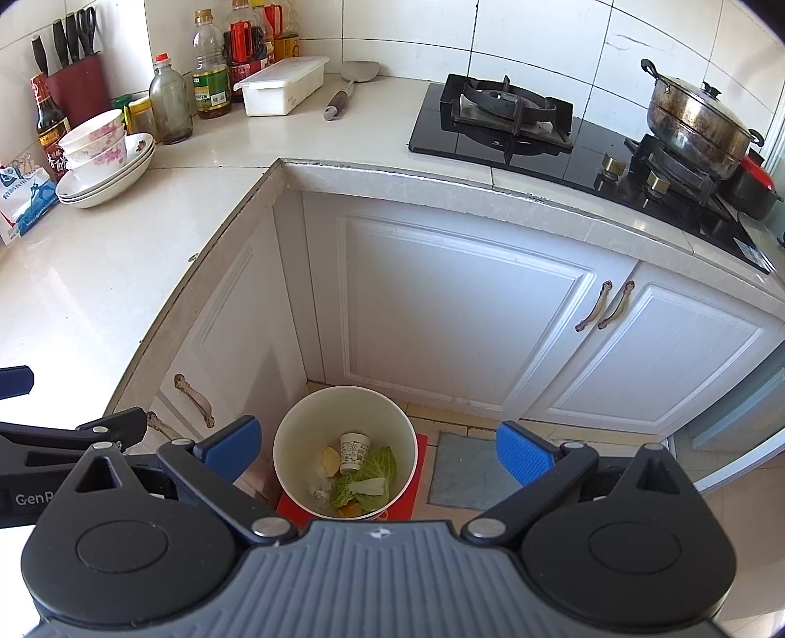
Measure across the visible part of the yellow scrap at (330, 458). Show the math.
Actual size ~ 7.2 cm
Edges: (330, 446), (330, 477)
Apparent size = 477 - 446 = 31 px
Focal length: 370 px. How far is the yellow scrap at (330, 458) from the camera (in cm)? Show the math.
Depth = focal length * actual size / apparent size = 370 * 7.2 / 31 = 85.9 cm
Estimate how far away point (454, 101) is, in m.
0.60
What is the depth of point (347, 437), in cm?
79.0
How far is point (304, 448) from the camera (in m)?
0.72
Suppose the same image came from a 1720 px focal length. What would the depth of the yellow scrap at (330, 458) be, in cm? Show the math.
Depth = focal length * actual size / apparent size = 1720 * 7.2 / 31 = 399.5 cm
